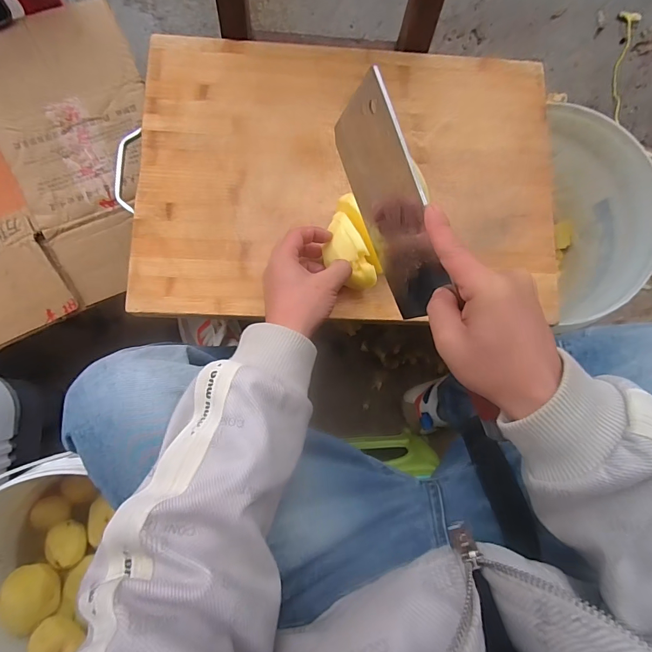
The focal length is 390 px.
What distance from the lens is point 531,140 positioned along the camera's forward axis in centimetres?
48.0

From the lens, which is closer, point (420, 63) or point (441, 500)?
point (441, 500)

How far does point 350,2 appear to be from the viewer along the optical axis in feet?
2.881

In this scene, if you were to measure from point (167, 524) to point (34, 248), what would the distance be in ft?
1.420

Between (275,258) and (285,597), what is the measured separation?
0.306 m

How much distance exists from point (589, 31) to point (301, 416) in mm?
1132

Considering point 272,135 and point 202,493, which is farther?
point 272,135

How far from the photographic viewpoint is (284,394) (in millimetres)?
310

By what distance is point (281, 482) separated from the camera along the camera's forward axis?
1.027 ft

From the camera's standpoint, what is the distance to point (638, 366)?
0.392 m

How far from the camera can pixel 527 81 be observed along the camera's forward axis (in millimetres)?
500

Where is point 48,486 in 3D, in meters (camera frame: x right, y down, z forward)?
(-0.396, 0.228, 0.558)

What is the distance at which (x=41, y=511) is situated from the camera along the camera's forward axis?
547 millimetres

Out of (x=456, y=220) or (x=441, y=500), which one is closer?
(x=441, y=500)

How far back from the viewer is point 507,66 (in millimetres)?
501

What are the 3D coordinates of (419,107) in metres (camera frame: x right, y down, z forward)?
(0.118, -0.274, 0.492)

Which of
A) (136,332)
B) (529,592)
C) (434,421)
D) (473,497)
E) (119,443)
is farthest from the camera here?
(136,332)

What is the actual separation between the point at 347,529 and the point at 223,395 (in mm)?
191

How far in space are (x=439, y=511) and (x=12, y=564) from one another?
0.586 m

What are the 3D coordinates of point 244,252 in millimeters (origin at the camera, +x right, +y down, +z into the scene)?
(-93, -83, 444)

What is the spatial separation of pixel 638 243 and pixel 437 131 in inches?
13.60

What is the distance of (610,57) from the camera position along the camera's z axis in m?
0.902

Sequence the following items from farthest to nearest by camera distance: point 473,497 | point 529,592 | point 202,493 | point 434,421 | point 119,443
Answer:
point 434,421
point 473,497
point 119,443
point 202,493
point 529,592
